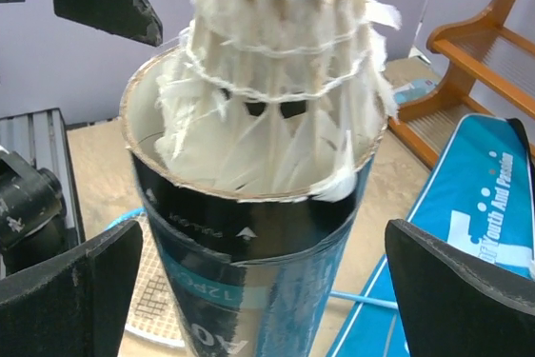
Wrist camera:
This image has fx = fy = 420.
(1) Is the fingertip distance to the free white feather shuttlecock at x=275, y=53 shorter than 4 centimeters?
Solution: No
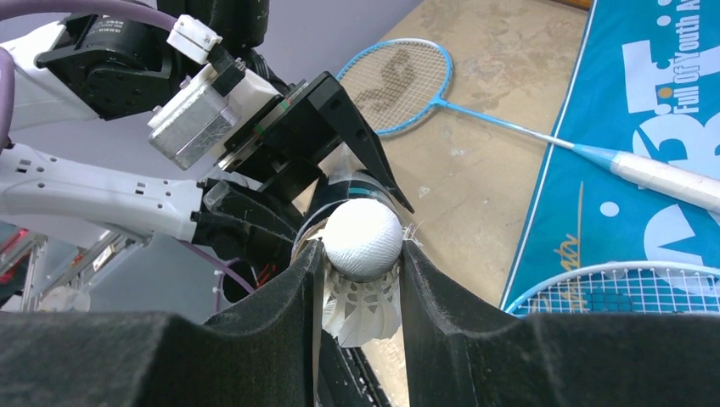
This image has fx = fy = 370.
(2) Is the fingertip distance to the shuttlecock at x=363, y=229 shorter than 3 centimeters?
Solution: Yes
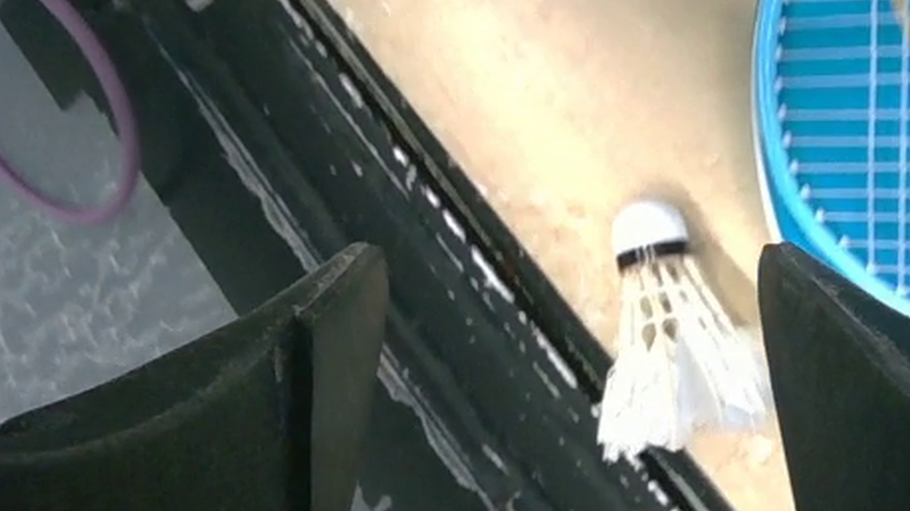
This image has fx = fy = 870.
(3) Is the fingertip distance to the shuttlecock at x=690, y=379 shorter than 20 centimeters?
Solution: Yes
